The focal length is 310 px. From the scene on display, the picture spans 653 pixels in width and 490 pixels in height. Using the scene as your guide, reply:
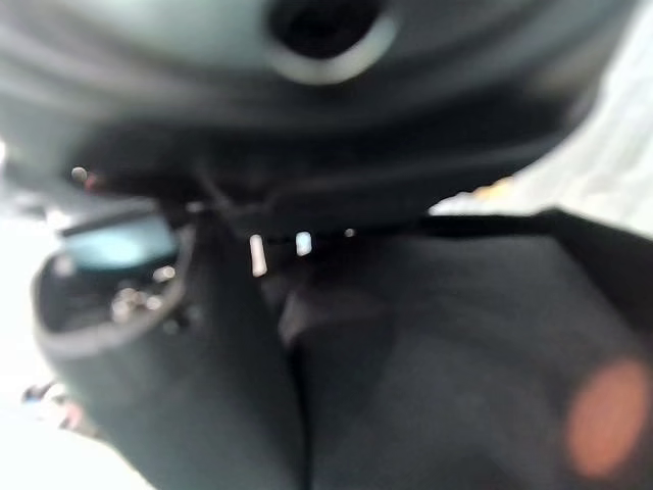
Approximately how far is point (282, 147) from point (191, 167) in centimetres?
1.9

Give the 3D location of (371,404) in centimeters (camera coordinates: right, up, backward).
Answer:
(1.3, -4.2, -8.6)

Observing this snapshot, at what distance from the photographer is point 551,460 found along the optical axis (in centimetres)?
9.1

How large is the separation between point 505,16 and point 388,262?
0.270 feet

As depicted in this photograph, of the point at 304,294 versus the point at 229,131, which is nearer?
the point at 229,131

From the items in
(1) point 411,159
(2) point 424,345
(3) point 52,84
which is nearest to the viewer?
(3) point 52,84

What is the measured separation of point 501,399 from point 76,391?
101mm

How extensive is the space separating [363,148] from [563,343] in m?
0.091

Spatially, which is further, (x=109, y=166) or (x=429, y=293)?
(x=429, y=293)

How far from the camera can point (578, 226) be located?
0.150 metres

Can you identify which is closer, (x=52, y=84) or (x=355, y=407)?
(x=52, y=84)

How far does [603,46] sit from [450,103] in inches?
1.18

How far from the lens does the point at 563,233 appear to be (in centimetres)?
14.6

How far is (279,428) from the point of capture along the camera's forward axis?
70 millimetres

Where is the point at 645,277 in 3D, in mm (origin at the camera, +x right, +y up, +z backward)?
(123, -8, -118)

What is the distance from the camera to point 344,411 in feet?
0.281

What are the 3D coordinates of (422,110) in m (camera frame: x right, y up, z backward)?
(0.020, 0.029, -0.062)

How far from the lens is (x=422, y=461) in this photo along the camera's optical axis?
0.252 feet

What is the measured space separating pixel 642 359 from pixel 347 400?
9.4cm

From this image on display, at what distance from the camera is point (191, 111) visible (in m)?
0.053

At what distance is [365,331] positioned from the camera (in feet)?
0.329

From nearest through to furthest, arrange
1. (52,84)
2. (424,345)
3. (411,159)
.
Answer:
(52,84) → (411,159) → (424,345)

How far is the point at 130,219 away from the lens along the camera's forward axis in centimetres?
5.4
